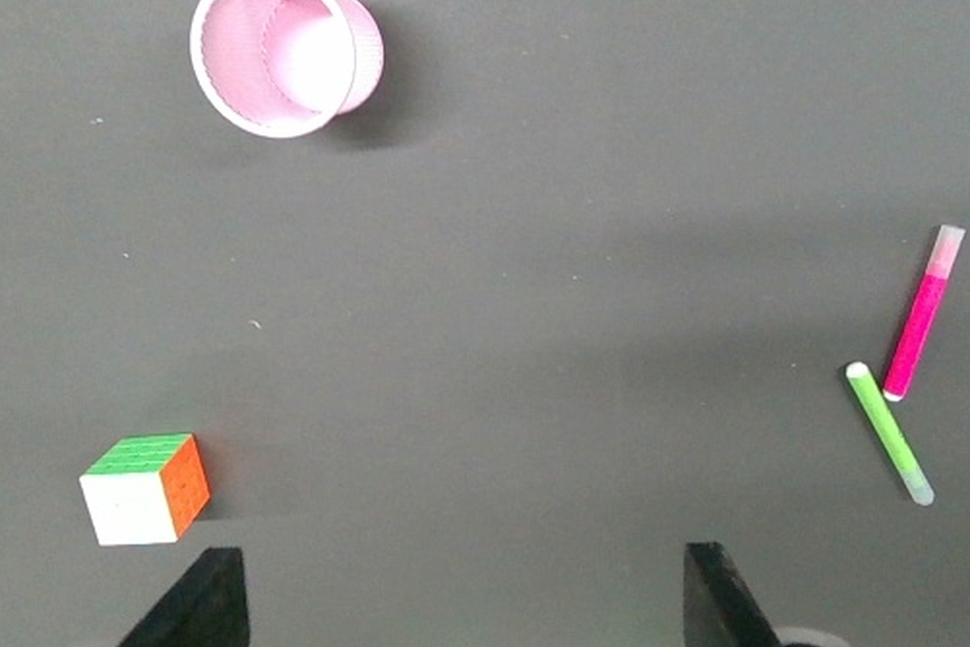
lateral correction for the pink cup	141 millimetres to the left.
